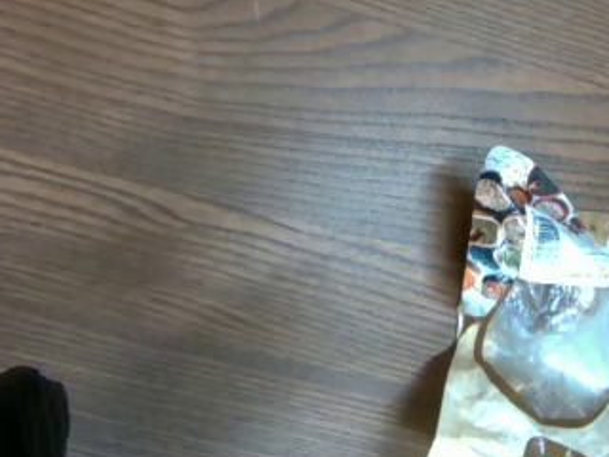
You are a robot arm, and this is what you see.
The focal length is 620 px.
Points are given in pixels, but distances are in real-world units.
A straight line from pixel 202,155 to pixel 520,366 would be 7.7 in long.
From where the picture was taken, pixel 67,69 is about 12.9 in away.
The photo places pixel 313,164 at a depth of 13.2 in.
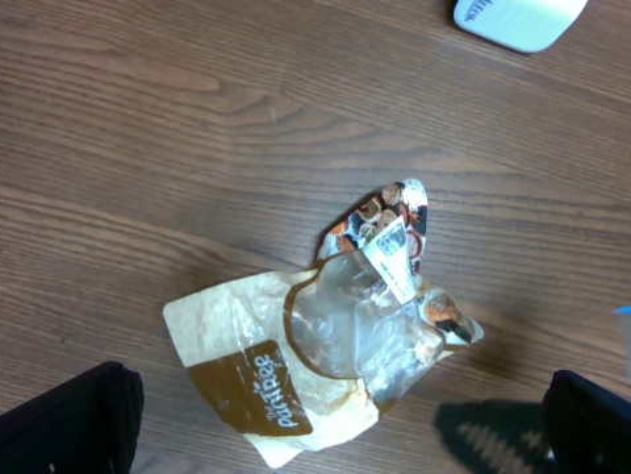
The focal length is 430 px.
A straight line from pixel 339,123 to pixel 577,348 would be 10.9 in long.
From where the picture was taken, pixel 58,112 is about 12.9 in away.
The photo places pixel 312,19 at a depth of 13.8 in.
